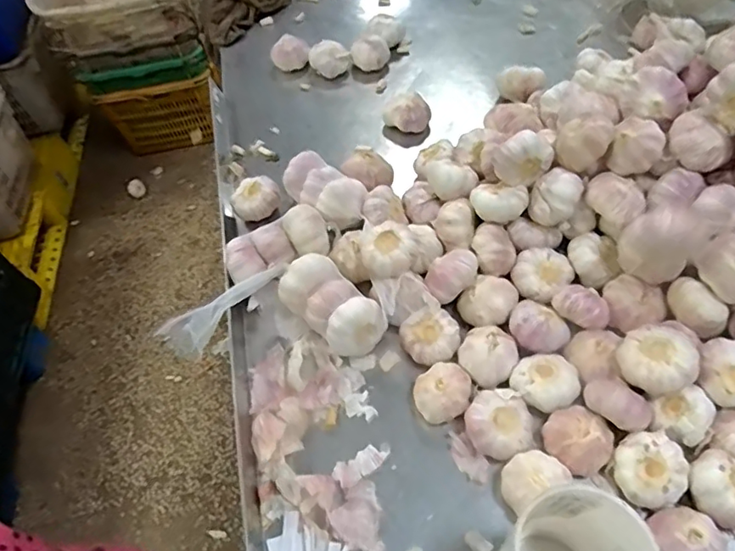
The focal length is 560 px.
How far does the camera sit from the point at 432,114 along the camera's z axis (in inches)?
31.09

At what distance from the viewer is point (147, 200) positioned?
1.943 meters

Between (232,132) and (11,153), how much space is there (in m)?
1.246

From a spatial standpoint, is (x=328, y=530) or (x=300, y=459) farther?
(x=300, y=459)

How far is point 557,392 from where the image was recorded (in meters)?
0.503

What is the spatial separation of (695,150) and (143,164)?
198.2 cm

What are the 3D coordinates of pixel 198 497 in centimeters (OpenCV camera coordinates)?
(-41.7, 54.6, 137.7)

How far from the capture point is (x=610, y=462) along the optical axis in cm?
47.9

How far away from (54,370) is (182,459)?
0.512m

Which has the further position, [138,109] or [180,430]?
[138,109]

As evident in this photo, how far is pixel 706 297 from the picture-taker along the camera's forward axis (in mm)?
516

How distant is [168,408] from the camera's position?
151.9 centimetres

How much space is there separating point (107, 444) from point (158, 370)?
0.742ft

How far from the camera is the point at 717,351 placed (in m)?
0.478

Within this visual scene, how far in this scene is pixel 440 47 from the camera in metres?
0.868

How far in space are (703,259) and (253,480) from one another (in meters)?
0.460

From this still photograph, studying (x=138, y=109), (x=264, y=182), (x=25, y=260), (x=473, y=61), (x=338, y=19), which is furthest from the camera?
(x=138, y=109)

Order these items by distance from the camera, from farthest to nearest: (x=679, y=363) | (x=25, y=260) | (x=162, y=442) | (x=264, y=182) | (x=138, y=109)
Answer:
(x=138, y=109) → (x=25, y=260) → (x=162, y=442) → (x=264, y=182) → (x=679, y=363)

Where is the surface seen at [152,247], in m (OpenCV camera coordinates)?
(-0.708, -0.091, 1.841)

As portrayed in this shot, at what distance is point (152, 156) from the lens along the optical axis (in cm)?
208.7

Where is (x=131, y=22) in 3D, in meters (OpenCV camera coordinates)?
(-0.680, -0.729, 1.611)

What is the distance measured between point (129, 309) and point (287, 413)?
1327mm
